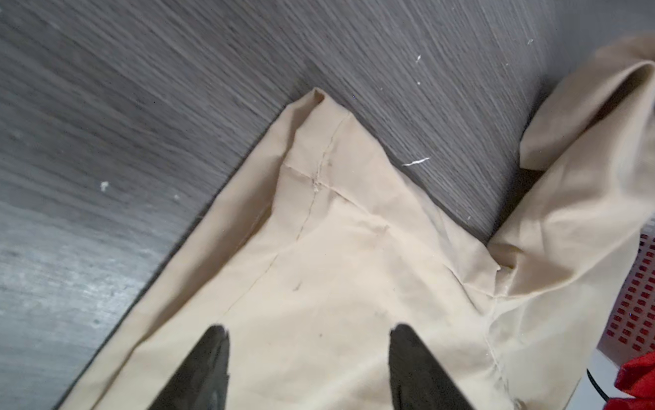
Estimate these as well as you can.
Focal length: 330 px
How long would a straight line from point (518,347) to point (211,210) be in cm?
32.8 centimeters

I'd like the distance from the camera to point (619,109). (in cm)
22.2 centimeters

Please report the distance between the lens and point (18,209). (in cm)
9.8 centimeters

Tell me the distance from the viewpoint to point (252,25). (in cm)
11.8 centimeters

